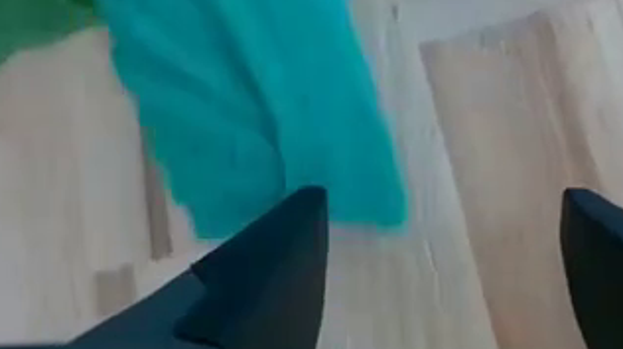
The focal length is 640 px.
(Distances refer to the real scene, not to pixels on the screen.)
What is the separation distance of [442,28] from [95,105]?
3.46 inches

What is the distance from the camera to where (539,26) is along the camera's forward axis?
0.139 meters

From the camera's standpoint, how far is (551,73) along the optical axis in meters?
0.137

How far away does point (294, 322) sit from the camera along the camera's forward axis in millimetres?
87

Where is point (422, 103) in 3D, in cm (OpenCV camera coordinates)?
(2.6, -1.6, 14.4)

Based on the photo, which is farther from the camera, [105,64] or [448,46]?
[105,64]

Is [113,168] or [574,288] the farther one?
[113,168]

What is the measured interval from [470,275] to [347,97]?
1.80 inches

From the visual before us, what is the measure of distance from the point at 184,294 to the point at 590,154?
3.79 inches

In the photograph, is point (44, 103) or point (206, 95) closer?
point (206, 95)

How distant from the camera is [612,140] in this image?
13.2 cm

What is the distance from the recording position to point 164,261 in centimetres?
15.5

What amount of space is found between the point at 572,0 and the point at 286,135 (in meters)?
0.072

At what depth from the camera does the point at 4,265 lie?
0.542 feet

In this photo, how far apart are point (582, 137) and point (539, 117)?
10 mm

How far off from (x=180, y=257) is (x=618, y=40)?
111 mm

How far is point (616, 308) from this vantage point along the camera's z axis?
0.084 m

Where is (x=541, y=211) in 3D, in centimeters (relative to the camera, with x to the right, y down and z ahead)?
(4.9, 0.8, 13.4)

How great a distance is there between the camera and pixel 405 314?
138 mm

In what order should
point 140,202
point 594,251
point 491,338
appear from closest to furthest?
point 594,251, point 491,338, point 140,202

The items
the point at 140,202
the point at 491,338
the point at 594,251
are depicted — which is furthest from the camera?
the point at 140,202

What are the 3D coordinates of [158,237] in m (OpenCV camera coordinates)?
(-0.035, 0.014, 0.156)

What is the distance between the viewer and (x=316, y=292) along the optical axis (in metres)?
0.100
